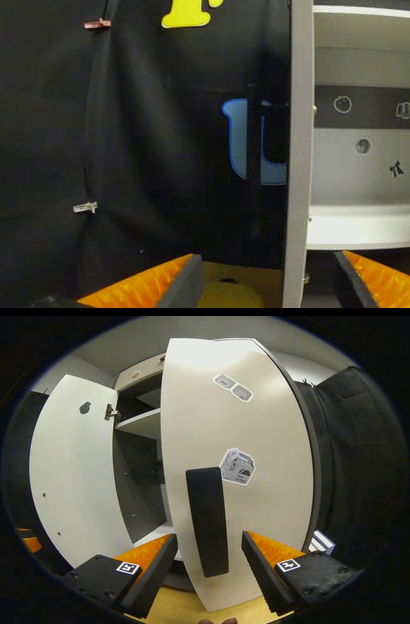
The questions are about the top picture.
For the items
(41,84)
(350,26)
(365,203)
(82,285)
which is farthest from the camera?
(82,285)

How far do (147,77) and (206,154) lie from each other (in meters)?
0.362

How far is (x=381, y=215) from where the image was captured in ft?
1.652

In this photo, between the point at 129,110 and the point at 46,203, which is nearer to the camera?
the point at 46,203

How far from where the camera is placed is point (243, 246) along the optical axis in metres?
0.980

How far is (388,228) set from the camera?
0.434 m

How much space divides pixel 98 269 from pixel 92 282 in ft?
0.224

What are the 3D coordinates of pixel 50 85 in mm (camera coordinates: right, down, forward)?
(-482, -213, 734)

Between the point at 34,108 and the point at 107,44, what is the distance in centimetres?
38.9

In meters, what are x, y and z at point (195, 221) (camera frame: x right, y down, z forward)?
(-0.040, 0.278, 1.002)

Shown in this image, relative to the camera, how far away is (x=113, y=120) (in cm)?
94.9

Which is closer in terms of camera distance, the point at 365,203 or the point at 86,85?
the point at 365,203

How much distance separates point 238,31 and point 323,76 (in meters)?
0.403

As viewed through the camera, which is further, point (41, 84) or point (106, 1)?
point (106, 1)

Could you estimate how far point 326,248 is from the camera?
1.365ft

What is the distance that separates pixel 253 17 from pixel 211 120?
43.0 cm

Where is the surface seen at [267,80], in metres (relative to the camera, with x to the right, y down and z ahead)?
(0.198, -0.274, 0.866)

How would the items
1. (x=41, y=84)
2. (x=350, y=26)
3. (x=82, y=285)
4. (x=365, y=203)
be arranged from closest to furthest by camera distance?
(x=350, y=26), (x=365, y=203), (x=41, y=84), (x=82, y=285)

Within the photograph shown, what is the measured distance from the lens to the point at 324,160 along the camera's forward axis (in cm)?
64.6

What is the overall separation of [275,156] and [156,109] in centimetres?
44.1

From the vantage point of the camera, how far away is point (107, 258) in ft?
3.170

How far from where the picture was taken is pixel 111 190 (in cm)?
98.3

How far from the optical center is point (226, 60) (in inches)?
35.04
